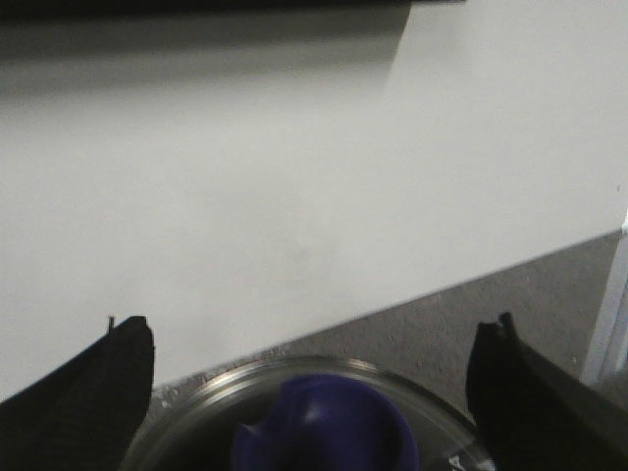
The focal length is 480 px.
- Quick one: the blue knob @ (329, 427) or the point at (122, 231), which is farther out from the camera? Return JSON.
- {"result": "point at (122, 231)"}
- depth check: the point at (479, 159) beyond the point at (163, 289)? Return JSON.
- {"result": true}
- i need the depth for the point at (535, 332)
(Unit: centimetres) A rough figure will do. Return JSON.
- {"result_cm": 48}
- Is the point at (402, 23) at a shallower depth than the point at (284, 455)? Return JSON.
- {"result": false}
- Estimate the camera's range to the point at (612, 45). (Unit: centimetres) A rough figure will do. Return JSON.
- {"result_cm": 49}
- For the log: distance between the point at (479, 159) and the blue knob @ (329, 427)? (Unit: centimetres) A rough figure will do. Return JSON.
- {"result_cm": 37}
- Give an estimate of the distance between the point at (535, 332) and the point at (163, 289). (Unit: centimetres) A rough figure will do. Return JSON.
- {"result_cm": 36}
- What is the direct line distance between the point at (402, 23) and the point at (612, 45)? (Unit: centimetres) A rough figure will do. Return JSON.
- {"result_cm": 25}
